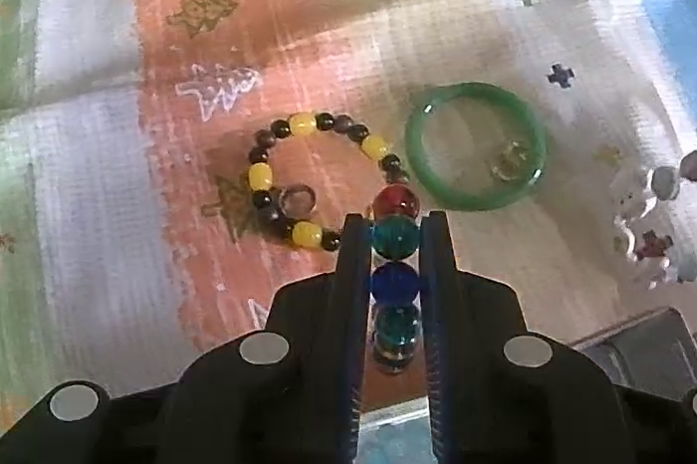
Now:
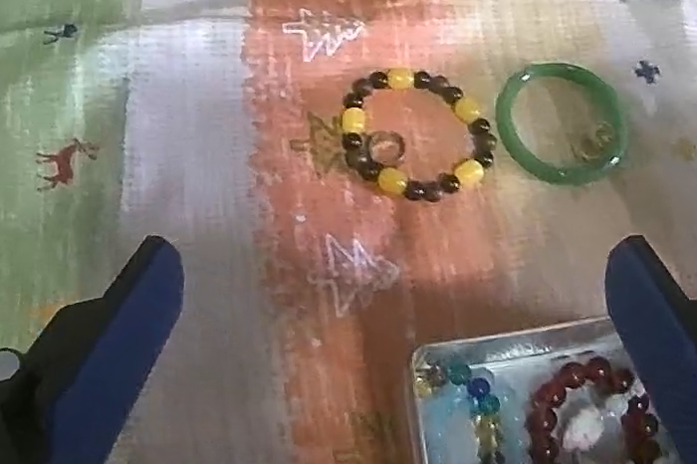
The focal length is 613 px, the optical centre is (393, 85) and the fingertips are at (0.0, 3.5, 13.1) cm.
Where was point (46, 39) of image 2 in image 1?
out of view
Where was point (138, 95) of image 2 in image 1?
[45, 180]
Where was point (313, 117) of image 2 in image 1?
[221, 179]
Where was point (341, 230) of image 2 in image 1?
[262, 293]
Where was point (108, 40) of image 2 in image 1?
[6, 127]
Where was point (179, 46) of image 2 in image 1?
[77, 123]
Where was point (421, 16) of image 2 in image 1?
[316, 55]
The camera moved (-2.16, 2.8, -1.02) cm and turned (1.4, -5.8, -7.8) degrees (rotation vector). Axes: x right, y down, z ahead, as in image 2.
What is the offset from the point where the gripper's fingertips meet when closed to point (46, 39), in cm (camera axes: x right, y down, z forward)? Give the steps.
In image 1: out of view, so can't triangulate
Estimated depth ≈ 30.5 cm
Right of the camera ≈ -19.6 cm
Down from the camera ≈ -2.6 cm
Offset = (right, down, depth) − fingertips = (-19.6, -2.6, 30.5) − (0.0, 3.5, 13.1) = (-19.6, -6.1, 17.4) cm
Is that point where the fingertips would close? no
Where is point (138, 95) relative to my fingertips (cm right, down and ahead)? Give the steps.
In image 1: (45, 180)
Lens distortion: too large to triangulate
Estimated depth ≈ 30.2 cm
Right of the camera ≈ -13.4 cm
Down from the camera ≈ 0.5 cm
Offset = (right, down, depth) − fingertips = (-13.4, 0.5, 30.2) − (0.0, 3.5, 13.1) = (-13.4, -3.0, 17.1) cm
Is that point where the fingertips would close? no
